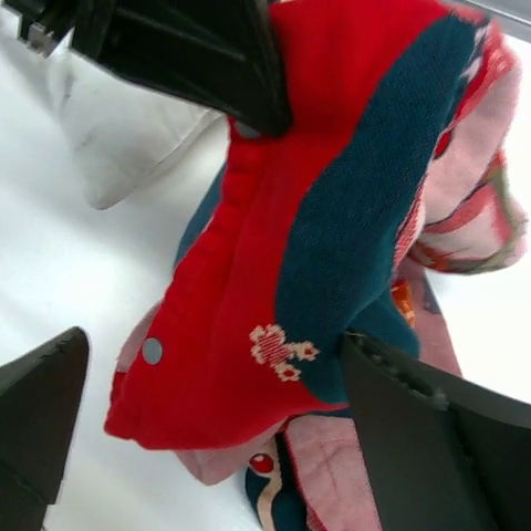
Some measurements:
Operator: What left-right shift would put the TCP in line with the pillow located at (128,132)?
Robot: 7.1 centimetres to the left
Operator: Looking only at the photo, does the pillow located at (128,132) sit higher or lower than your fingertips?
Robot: higher
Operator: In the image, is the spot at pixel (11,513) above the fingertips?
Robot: no
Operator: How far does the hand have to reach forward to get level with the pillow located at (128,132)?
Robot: 24.3 centimetres
